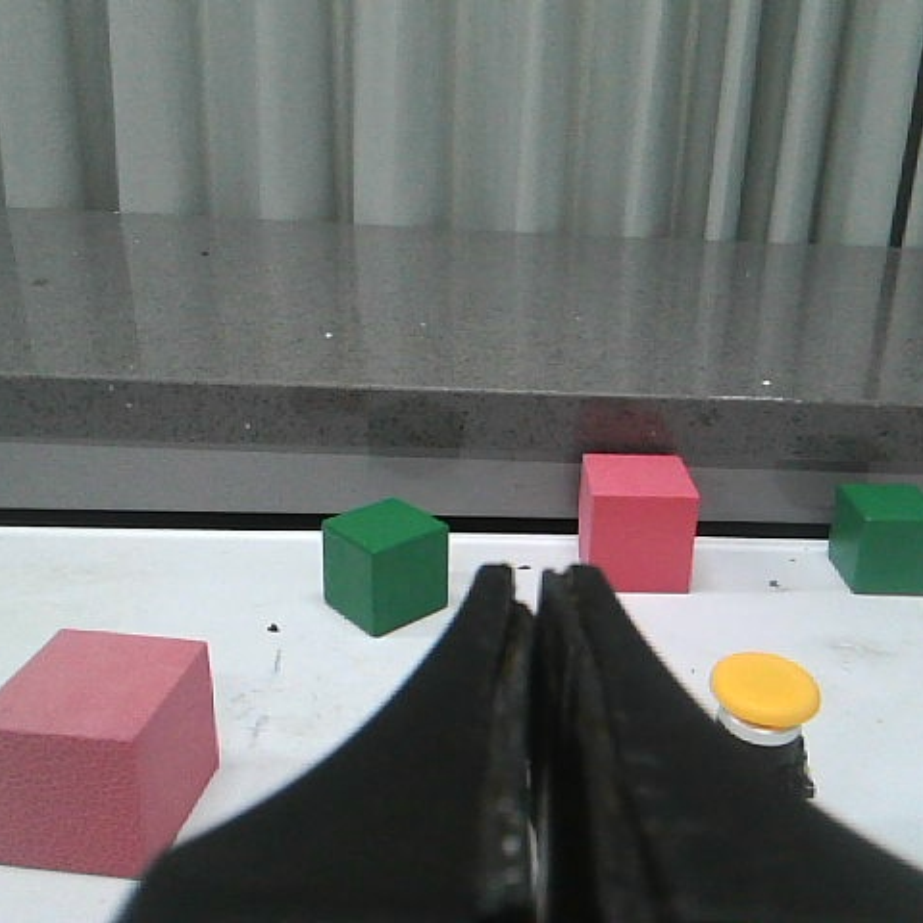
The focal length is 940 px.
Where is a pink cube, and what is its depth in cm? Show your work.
Pixel: (93, 750)
Opposite edges: (80, 872), (102, 633)
Apparent size = √((102 − 80)² + (872 − 633)²) = 240 px
True size ≈ 8.3 cm
Distance from the camera = focal length × true size / apparent size = 940 × 8.3 / 240 = 32.5 cm
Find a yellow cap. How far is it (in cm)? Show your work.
Pixel: (764, 691)
Opposite edges: (712, 690), (818, 690)
Apparent size = 818 − 712 = 106 px
True size ≈ 3.7 cm
Distance from the camera = focal length × true size / apparent size = 940 × 3.7 / 106 = 32.8 cm
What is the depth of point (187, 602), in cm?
49.9
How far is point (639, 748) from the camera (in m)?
0.073
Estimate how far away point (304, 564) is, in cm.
54.2
